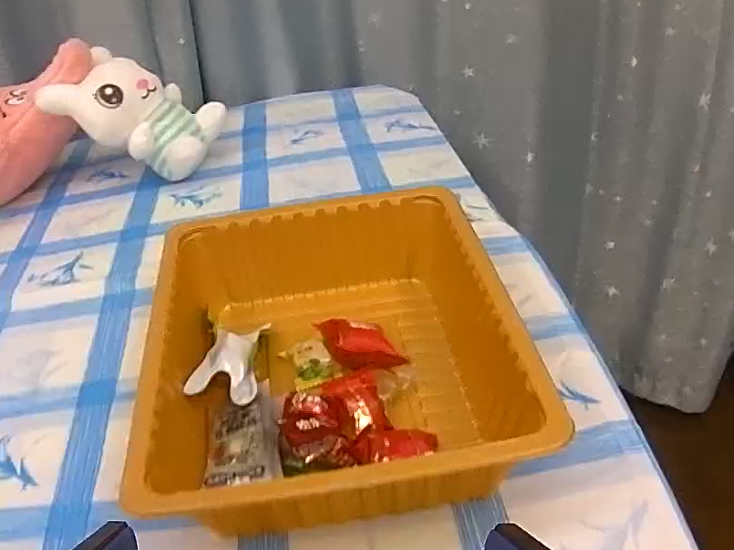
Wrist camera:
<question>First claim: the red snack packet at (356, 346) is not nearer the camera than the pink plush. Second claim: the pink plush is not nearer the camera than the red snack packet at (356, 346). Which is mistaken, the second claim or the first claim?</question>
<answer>the first claim</answer>
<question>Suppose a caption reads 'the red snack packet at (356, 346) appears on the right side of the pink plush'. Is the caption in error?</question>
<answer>no</answer>
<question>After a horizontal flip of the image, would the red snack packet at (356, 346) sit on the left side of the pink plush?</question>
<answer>yes</answer>
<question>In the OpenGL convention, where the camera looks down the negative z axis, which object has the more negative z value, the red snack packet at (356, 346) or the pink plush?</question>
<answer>the pink plush</answer>
